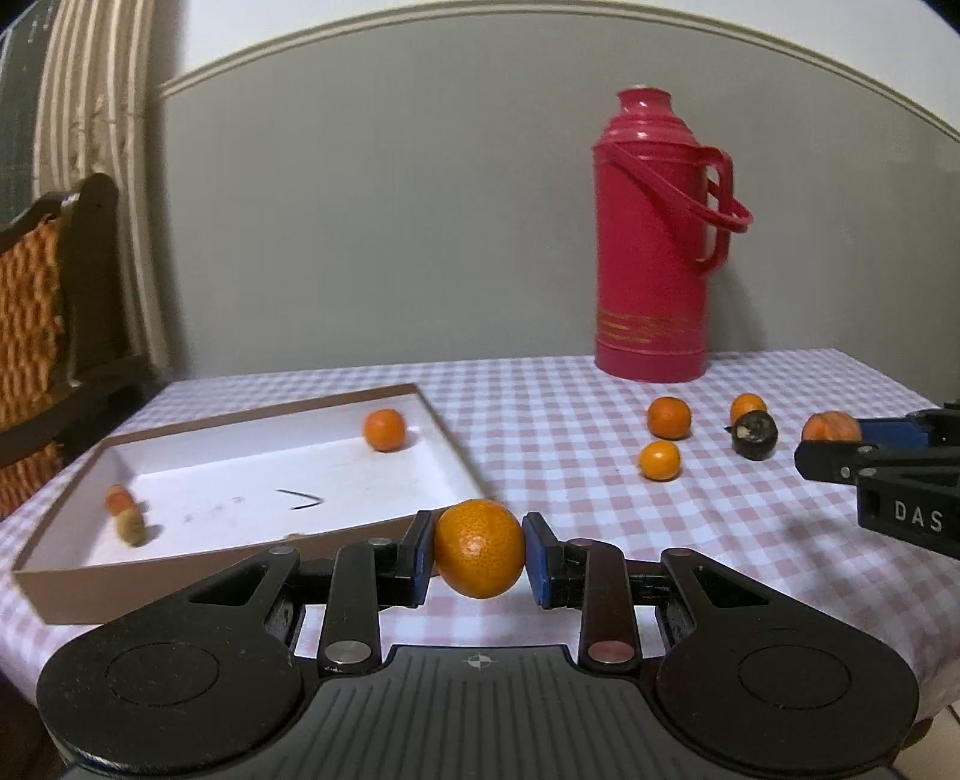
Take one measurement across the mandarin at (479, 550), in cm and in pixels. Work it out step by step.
True span ≈ 3.4 cm
Endpoints: (479, 499), (479, 599)
Span in pixels = 599 - 499 = 100 px
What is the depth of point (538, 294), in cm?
63.4
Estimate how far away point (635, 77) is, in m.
0.494
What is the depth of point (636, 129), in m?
0.417
